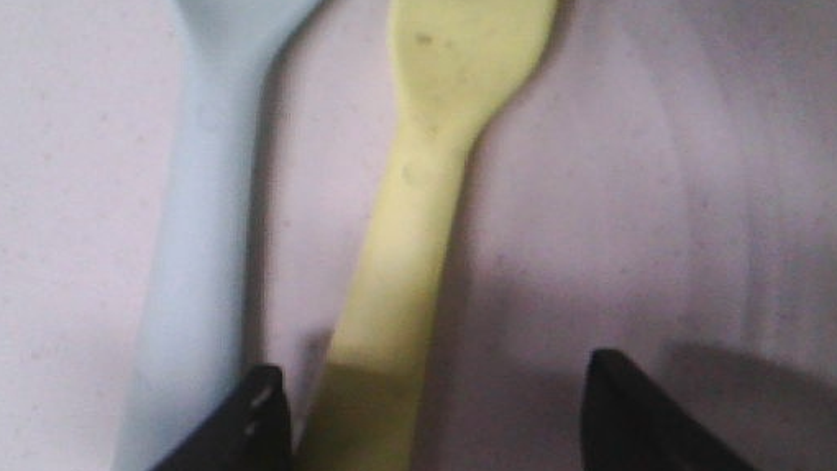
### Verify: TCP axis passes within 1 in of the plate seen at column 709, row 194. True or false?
False.

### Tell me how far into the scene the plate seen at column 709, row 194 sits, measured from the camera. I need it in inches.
Somewhere near 5 in.

